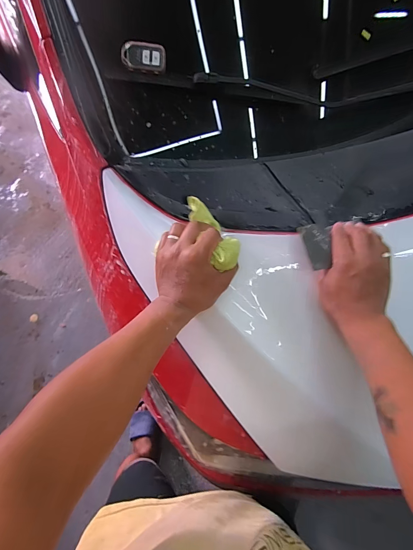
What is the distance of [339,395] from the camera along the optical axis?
1.494ft

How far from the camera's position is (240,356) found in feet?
1.541

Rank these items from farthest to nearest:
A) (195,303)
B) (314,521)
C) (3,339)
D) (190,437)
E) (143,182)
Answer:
(3,339) → (314,521) → (190,437) → (143,182) → (195,303)

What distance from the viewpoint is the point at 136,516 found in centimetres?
51.6

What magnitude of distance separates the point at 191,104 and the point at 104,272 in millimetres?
345

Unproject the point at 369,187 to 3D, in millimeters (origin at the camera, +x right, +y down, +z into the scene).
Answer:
(274, -147, 480)

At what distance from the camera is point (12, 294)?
150.6cm

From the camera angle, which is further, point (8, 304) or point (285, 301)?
point (8, 304)

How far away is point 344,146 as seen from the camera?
1.628 ft

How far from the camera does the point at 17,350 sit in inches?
55.27

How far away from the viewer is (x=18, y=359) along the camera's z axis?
1.394 metres

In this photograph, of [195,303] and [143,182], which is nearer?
[195,303]

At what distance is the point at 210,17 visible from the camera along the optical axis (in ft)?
5.893

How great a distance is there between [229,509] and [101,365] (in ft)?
1.112

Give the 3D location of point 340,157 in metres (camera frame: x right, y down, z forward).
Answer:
(0.227, -0.200, 0.485)

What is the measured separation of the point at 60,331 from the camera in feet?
4.668

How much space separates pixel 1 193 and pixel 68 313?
910mm

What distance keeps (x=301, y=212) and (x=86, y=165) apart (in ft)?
1.195

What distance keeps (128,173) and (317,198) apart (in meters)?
0.308

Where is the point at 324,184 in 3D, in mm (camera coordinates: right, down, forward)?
(197, -151, 475)

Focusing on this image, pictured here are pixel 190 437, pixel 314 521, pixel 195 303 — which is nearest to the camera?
pixel 195 303

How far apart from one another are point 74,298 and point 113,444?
1.295 metres

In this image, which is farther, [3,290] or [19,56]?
[3,290]
